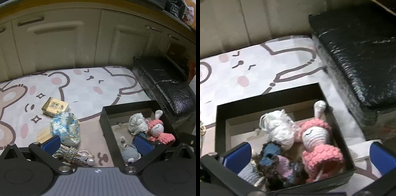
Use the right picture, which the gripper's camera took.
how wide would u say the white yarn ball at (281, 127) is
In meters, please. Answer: 0.072 meters or so.
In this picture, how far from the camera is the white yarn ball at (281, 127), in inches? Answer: 11.9 inches, roughly.
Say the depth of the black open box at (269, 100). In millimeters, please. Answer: 341 millimeters or so.
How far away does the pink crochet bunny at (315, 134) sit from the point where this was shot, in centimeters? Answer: It's about 28.8 centimeters away.
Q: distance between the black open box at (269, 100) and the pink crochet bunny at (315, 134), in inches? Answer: About 4.5 inches.
